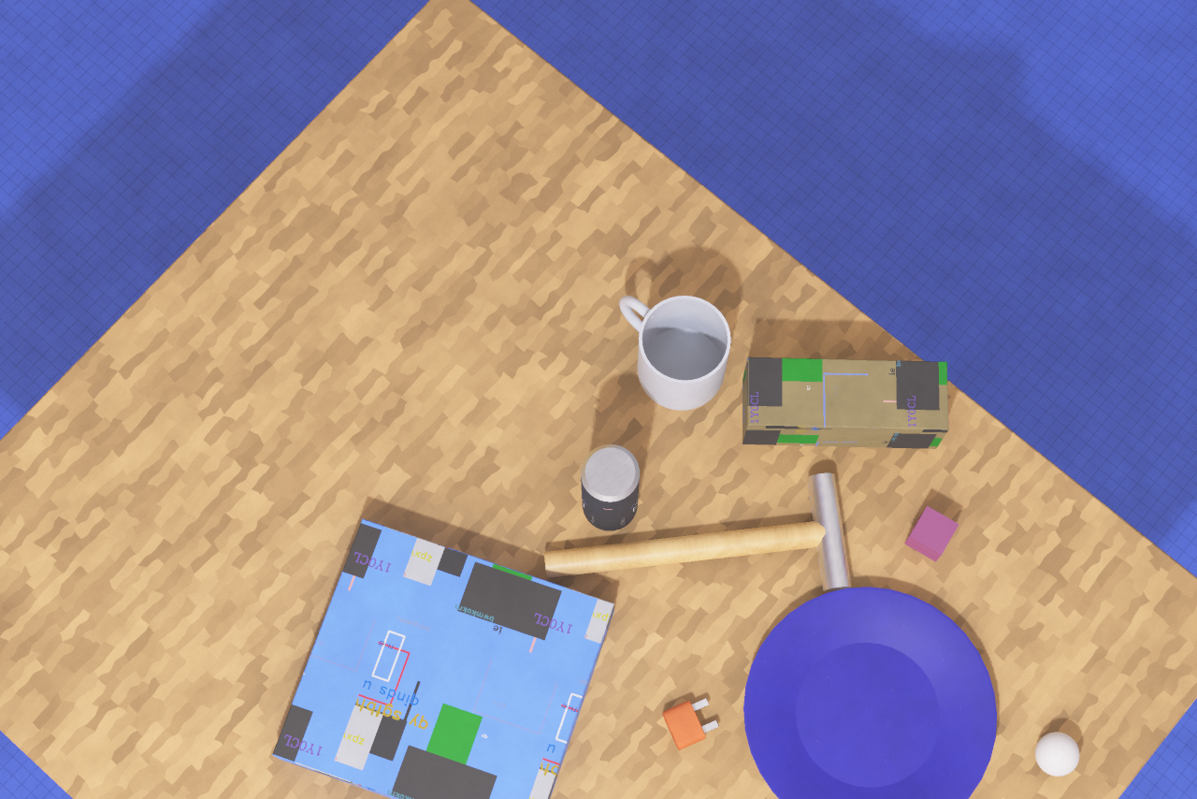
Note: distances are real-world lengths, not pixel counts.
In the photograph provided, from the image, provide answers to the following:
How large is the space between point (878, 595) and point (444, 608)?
0.405 meters

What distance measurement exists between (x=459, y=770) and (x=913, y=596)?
0.451m

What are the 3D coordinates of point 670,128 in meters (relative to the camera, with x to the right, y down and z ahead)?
(0.105, -0.399, 2.877)

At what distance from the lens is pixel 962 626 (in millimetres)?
1839

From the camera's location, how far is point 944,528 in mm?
1830

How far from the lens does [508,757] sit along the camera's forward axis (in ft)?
5.790

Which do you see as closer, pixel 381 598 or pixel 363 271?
pixel 381 598

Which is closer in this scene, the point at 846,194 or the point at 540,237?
the point at 540,237

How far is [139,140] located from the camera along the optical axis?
2.874m

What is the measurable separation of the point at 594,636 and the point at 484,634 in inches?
3.96

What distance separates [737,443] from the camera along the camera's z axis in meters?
1.889

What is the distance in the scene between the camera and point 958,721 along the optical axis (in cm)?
180.6

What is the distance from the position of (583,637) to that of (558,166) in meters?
0.487

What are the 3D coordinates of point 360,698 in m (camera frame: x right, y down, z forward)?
(-0.217, 0.273, 1.780)

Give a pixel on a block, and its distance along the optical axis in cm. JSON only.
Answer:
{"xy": [931, 533], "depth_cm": 182.9}

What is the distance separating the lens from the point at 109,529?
6.128ft

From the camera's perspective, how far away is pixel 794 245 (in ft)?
9.272

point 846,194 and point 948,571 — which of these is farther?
point 846,194
